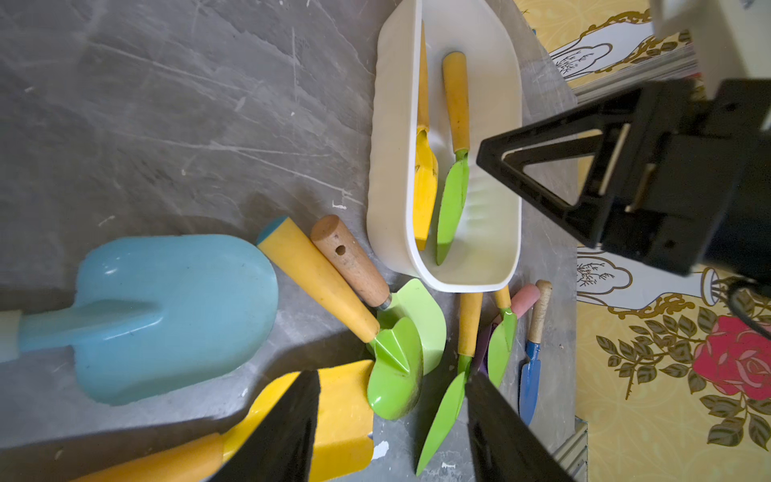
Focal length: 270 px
Depth aside, aligning with the white storage box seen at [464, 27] needs a move of 0.076 m right and 0.138 m up.
The distance separating the yellow shovel seen at [343, 446] from the fingertips is 0.134 m.
The green blade seen at [456, 183] is located 0.203 m from the end effector's fingertips.
